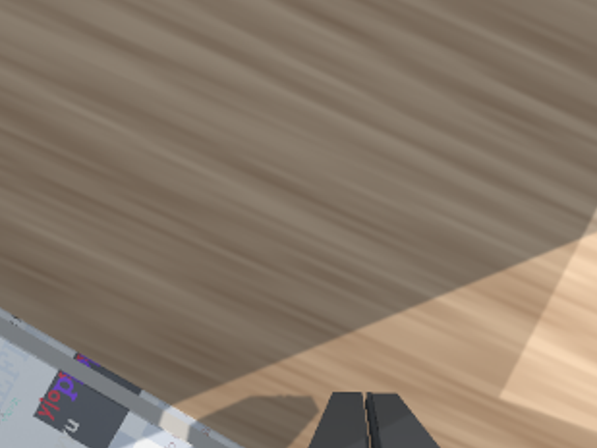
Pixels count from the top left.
the spot at pixel (x=410, y=255) distance to camera	6.2 inches
the spot at pixel (x=85, y=373) depth value	6.2 inches
the spot at pixel (x=466, y=294) depth estimate	6.2 inches
distance from camera to the spot at pixel (x=468, y=369)	6.3 inches
distance camera to the spot at pixel (x=56, y=78)	6.0 inches
the spot at pixel (x=292, y=207) distance from lens	6.1 inches
the spot at pixel (x=466, y=294) to the spot at pixel (x=56, y=78) straight line	4.3 inches
distance the spot at pixel (x=85, y=373) to the spot at pixel (x=292, y=207)	2.5 inches
